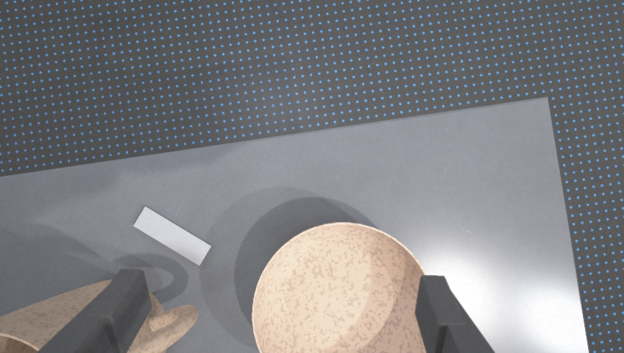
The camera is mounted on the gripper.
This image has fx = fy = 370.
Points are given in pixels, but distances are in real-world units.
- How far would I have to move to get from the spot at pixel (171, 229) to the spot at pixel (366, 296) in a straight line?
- approx. 0.160 m
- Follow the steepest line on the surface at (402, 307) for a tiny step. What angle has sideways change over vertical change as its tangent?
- approx. 42 deg
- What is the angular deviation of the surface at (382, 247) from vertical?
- approx. 37 deg
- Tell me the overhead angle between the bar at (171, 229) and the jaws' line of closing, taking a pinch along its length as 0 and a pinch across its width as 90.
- approx. 30 deg
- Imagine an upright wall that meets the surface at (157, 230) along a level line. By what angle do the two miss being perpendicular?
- approx. 0 deg
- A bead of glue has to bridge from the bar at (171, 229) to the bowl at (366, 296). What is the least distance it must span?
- approx. 0.054 m
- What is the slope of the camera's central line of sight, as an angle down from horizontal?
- approx. 89 deg
